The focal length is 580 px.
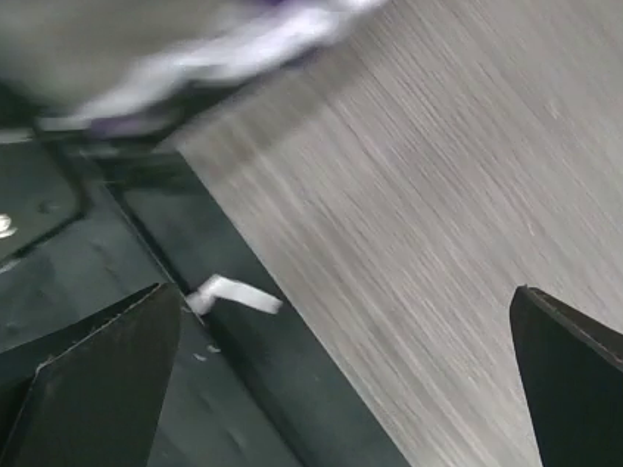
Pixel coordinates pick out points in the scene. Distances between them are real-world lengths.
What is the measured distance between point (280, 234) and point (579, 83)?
18.6cm

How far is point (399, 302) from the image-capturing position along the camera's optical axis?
278mm

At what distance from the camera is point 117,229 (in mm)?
276

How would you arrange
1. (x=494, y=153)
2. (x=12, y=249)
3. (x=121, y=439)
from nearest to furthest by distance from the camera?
1. (x=121, y=439)
2. (x=12, y=249)
3. (x=494, y=153)

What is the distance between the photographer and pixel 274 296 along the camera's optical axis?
0.279m

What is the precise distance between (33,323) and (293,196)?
0.130m

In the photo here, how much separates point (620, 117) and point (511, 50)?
7.1cm

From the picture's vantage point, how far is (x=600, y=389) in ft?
0.311

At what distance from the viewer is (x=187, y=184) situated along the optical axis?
287 mm

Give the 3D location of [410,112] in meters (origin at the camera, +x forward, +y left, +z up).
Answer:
(0.299, -0.052, 0.063)

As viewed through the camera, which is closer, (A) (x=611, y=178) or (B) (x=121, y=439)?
(B) (x=121, y=439)

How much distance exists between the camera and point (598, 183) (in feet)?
0.979

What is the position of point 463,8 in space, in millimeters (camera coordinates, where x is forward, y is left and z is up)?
(314, -84, 125)

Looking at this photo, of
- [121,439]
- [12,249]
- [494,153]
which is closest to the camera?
[121,439]

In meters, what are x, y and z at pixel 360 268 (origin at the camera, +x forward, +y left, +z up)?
(0.281, -0.024, -0.017)

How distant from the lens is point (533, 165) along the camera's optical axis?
29.8 cm

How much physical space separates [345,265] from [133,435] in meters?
0.168

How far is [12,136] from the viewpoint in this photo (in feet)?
0.903

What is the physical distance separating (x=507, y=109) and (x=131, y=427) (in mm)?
254

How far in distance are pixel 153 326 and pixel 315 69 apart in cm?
20.0

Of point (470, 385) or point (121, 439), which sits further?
point (470, 385)

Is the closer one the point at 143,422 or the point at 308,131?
the point at 143,422

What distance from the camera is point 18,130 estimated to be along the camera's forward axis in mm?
276
